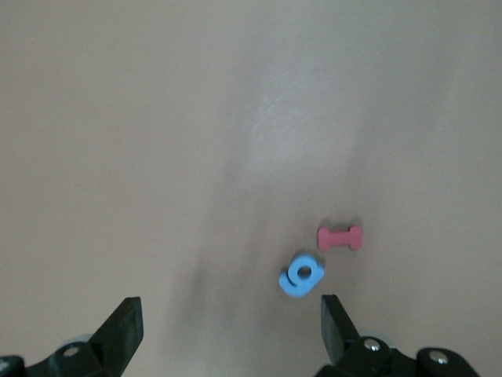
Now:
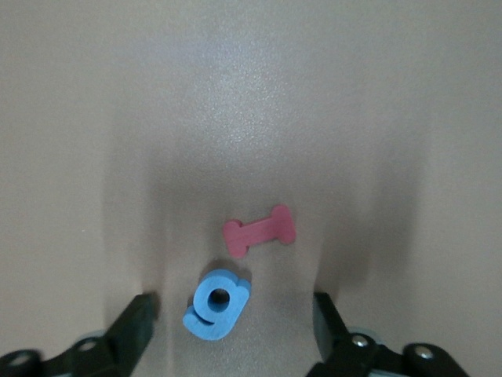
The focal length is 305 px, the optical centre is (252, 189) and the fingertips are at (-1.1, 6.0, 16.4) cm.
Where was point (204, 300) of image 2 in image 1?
[295, 271]
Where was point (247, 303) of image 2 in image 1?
[321, 279]
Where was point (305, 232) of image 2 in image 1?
[368, 244]
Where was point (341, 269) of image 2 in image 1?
[388, 272]
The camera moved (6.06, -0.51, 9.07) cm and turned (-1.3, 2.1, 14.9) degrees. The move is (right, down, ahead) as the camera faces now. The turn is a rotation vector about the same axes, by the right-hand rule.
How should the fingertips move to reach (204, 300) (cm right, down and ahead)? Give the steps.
Match in image 1: (295, 271)
Lens distortion: small
Without the rotation = (295, 271) rotated by (1.3, -2.1, -14.9) degrees = (302, 251)
Shift in x = 302 − 204 = 98 px
Pixels from centre = 302 − 252 = 50 px
Depth = (focal length × move right − pixels from centre × move ahead) / shift = (305 × 6.06 − 50 × 9.07) / 98 = (1848.3 − 453.5) / 98 = 1394.8 / 98 = 14.2 cm
Right of the camera = (x − centre x) × depth / focal length = (204 − 252) × 14.2 / 305 = -2.2 cm
Down from the camera = (y − centre y) × depth / focal length = (300 − 189) × 14.2 / 305 = 5.2 cm
Offset = (right, down, depth) − fingertips = (-2.2, 5.2, 14.2) − (-1.1, 6.0, 16.4) = (-1.1, -0.8, -2.2) cm
Between the fingers? yes
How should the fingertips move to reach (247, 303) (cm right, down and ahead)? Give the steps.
Match in image 1: (321, 279)
Lens distortion: small
Without the rotation = (321, 279) rotated by (1.3, -2.1, -14.9) degrees = (329, 252)
Shift in x = 329 − 247 = 82 px
Pixels from centre = 329 − 252 = 77 px
Depth = (focal length × move right − pixels from centre × move ahead) / shift = (305 × 6.06 − 77 × 9.07) / 82 = (1848.3 − 698.39) / 82 = 1149.91 / 82 = 14.0 cm
Right of the camera = (x − centre x) × depth / focal length = (247 − 252) × 14.0 / 305 = -0.2 cm
Down from the camera = (y − centre y) × depth / focal length = (303 − 189) × 14.0 / 305 = 5.2 cm
Offset = (right, down, depth) − fingertips = (-0.2, 5.2, 14.0) − (-1.1, 6.0, 16.4) = (0.9, -0.8, -2.4) cm
Between the fingers? yes
